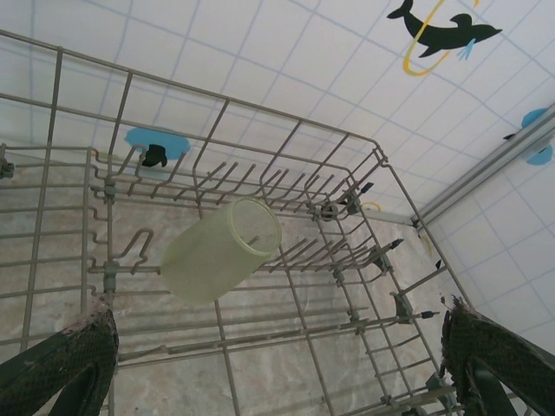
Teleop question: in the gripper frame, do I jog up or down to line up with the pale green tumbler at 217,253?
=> Go down.
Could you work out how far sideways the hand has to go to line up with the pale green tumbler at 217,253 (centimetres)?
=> That's 5.3 centimetres to the left.
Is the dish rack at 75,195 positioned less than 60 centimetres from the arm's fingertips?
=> Yes.
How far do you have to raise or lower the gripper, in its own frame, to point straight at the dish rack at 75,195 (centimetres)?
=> Go 9.8 centimetres down.
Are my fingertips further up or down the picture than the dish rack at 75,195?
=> In the picture, the fingertips appear further down.
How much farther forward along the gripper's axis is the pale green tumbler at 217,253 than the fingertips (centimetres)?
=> 17.3 centimetres along the approach axis.
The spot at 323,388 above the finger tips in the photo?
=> No.
